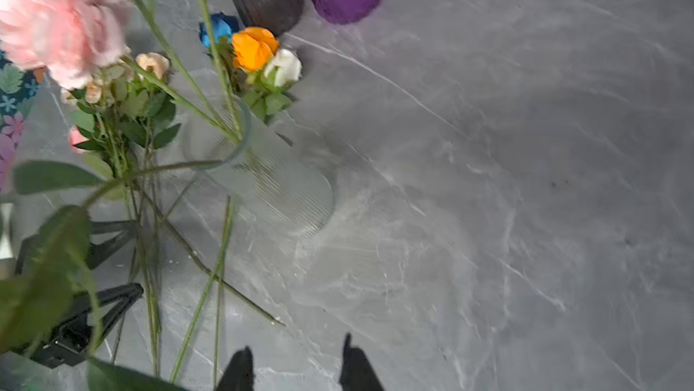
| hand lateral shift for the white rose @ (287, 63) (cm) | 0.4 to the left |
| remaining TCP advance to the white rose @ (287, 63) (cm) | 44.6 |
